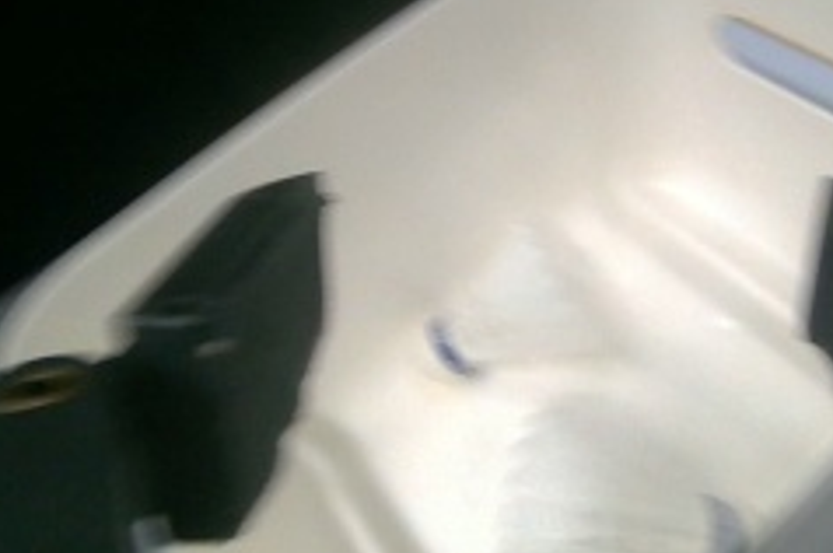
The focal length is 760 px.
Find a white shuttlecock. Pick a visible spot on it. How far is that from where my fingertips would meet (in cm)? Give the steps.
Where the fingertips would meet: at (552, 232), depth ≈ 11.2 cm
White shuttlecock: at (614, 537), depth ≈ 27.5 cm
Ahead = object depth − fingertip depth = 27.5 − 11.2 = 16.3 cm
Right of the fingertips ≈ 3.5 cm
Down from the fingertips ≈ 12.0 cm
Total distance = √(ahead² + right² + down²) = √(16.3² + 3.5² + 12.0²) = 20.5 cm
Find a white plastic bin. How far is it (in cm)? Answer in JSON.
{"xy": [568, 145], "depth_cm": 33.6}
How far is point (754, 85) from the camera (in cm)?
28.3
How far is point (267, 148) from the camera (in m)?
0.248
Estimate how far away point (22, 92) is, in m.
1.049
